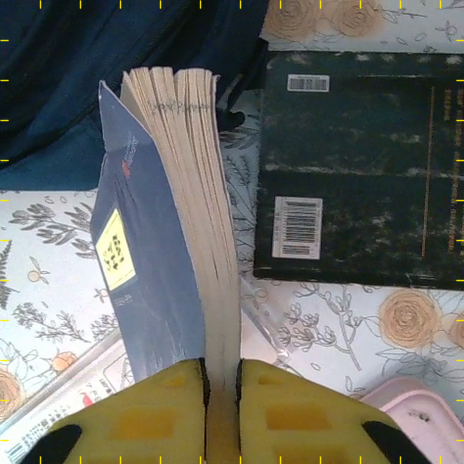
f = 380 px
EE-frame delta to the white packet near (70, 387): Left 10.0 cm, down 13.5 cm, forward 12.5 cm.
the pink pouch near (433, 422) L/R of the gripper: Right.
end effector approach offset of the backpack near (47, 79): 15.0 cm.
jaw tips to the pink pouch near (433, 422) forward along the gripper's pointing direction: 8.2 cm.
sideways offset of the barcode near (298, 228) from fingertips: Right 5.2 cm.
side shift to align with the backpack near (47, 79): Left 9.0 cm.
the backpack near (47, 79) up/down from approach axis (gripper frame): Up 6.1 cm.
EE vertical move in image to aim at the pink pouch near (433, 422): Down.
